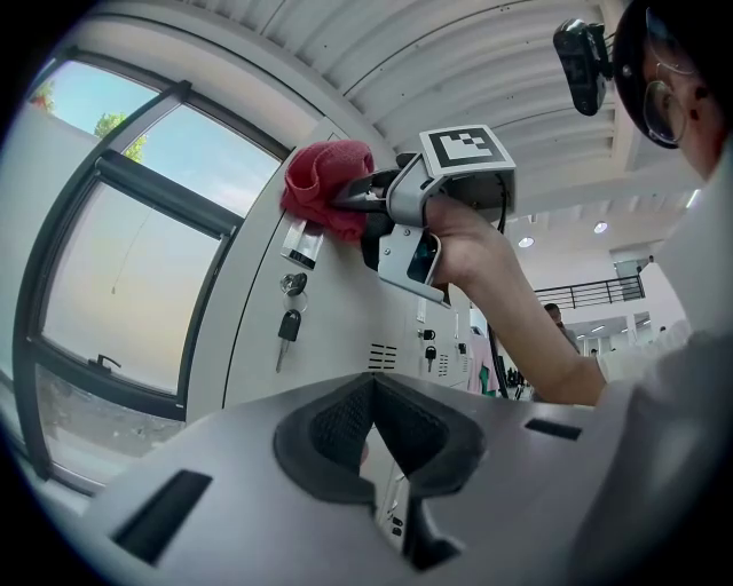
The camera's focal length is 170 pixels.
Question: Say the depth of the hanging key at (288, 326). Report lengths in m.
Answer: 0.135m, roughly.

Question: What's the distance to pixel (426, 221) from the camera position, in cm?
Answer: The depth is 12.3cm.

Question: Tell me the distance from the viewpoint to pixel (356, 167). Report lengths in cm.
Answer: That's 15.9cm.

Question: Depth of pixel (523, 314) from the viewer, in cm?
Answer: Its depth is about 12.4cm.

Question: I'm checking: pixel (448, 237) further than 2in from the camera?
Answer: yes

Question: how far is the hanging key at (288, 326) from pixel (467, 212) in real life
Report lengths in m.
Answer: Best guess: 0.174m.

